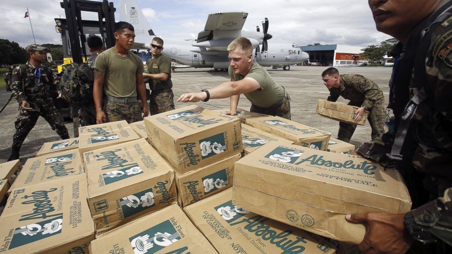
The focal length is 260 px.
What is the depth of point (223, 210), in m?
1.713
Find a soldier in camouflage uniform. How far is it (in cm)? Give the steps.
Position in the image: (34, 98)
Edge pixels: (17, 159), (37, 45)
Apparent span = √((37 − 17)² + (159 − 45)²) = 116 px
Physical span ≈ 161.9 cm
Depth = focal length × physical span ÷ apparent span = 260 × 161.9 ÷ 116 = 362.9 cm
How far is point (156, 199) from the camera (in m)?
1.722
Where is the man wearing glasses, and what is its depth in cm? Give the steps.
Position in the image: (159, 79)
Edge pixels: (156, 37), (161, 112)
Apparent span = √((161 − 156)² + (112 − 37)²) = 75 px
Physical span ≈ 116.9 cm
Depth = focal length × physical span ÷ apparent span = 260 × 116.9 ÷ 75 = 405.3 cm
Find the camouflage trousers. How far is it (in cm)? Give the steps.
Position in the image: (33, 118)
Edge pixels: (12, 136), (59, 112)
Apparent span = √((59 − 12)² + (136 − 112)²) = 53 px
Physical span ≈ 72.1 cm
Depth = focal length × physical span ÷ apparent span = 260 × 72.1 ÷ 53 = 353.7 cm
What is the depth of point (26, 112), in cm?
350.4
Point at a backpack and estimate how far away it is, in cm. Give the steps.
Position in the image: (76, 83)
Edge pixels: (76, 63), (77, 102)
Apparent span = √((77 − 76)² + (102 − 63)²) = 39 px
Physical span ≈ 48.6 cm
Depth = focal length × physical span ÷ apparent span = 260 × 48.6 ÷ 39 = 324.0 cm
